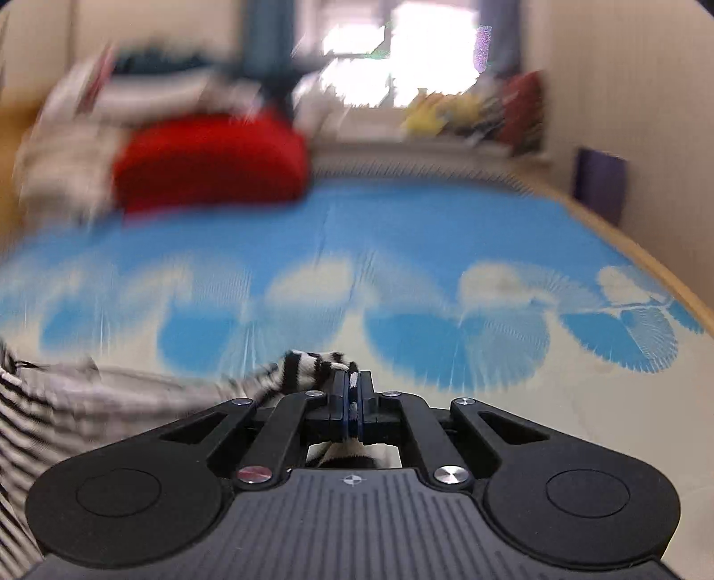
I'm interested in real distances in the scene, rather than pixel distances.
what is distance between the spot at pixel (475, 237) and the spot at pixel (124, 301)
677 mm
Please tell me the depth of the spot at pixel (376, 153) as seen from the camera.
1188 mm
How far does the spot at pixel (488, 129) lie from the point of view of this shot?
1145 mm
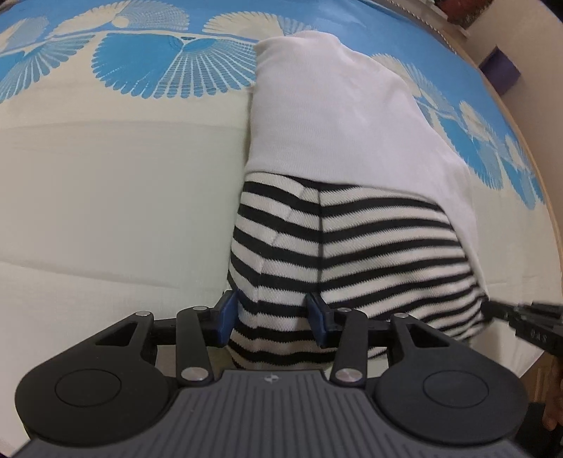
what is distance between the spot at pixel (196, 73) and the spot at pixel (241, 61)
70 mm
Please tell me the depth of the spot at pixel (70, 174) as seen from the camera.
189 mm
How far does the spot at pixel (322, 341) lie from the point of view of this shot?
104 mm
